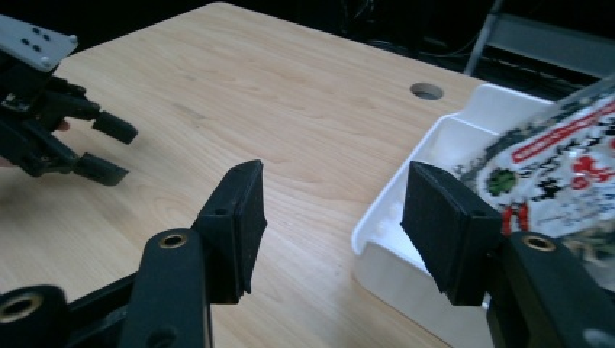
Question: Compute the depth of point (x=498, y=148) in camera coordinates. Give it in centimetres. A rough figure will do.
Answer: 28 centimetres.

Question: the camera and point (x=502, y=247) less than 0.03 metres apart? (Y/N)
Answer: N.

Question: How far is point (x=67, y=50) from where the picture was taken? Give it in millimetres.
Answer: 265 millimetres.

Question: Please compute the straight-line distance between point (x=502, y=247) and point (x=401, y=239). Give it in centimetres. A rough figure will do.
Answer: 23 centimetres.

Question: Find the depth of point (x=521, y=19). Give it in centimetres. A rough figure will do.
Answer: 133 centimetres.

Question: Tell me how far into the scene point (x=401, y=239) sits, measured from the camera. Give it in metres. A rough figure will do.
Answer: 0.29 metres.

